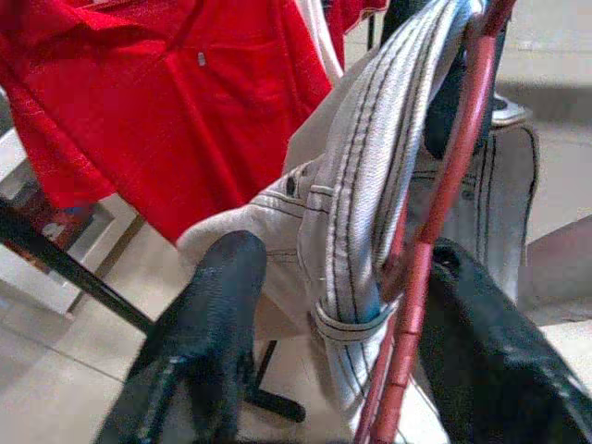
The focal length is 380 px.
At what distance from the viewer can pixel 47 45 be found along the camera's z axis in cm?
41.1

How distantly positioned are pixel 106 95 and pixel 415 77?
483 millimetres

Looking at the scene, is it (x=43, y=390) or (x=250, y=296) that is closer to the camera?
(x=250, y=296)

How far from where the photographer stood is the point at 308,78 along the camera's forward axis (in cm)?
56.6

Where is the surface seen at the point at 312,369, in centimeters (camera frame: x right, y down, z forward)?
(2.6, 33.8, 85.9)

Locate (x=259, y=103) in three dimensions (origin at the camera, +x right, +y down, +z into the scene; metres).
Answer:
(-0.063, -0.181, 0.570)

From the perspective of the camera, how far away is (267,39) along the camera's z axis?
0.505 m

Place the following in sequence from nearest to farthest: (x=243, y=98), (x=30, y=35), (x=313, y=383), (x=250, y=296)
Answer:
1. (x=250, y=296)
2. (x=30, y=35)
3. (x=243, y=98)
4. (x=313, y=383)

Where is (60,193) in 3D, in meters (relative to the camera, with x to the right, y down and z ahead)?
(-0.337, -0.040, 0.522)

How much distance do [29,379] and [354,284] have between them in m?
1.153

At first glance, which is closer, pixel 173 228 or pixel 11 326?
pixel 173 228

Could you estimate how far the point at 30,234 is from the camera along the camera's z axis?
36.4 cm

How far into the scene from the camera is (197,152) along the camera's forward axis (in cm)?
58.2

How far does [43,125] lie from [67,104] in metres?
0.041

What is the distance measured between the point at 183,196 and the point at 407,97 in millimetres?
575

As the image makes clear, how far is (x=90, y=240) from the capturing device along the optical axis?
1073mm

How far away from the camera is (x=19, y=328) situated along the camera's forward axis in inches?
40.08

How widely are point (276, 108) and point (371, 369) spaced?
1.720 feet

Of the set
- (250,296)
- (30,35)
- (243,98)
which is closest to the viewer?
(250,296)

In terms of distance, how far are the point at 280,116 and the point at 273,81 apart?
0.196 ft

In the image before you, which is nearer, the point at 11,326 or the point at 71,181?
the point at 71,181

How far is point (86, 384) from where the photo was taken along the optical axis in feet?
2.988

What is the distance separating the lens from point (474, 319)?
68mm
